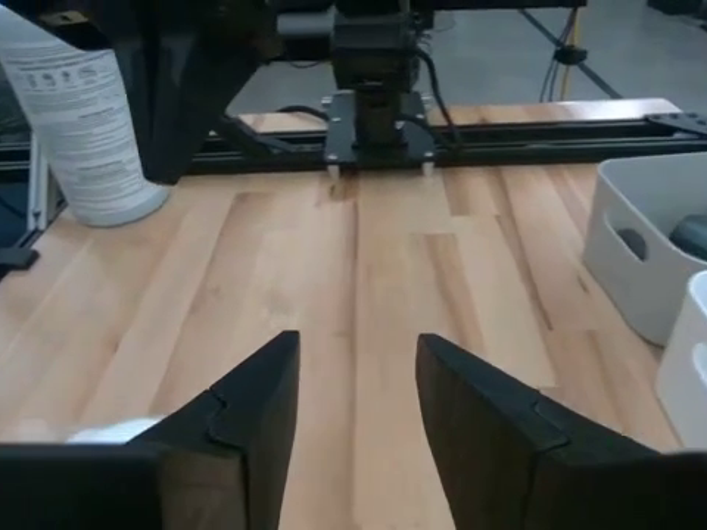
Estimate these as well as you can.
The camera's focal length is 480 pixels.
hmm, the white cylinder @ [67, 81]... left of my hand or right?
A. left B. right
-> A
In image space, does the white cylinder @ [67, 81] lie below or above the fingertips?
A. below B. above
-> B
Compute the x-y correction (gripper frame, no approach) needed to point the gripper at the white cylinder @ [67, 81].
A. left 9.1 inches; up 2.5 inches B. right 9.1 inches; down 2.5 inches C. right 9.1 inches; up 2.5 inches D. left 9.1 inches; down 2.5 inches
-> A
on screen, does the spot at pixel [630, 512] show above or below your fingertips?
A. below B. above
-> A
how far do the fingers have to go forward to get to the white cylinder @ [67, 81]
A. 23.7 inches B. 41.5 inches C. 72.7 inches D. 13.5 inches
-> D
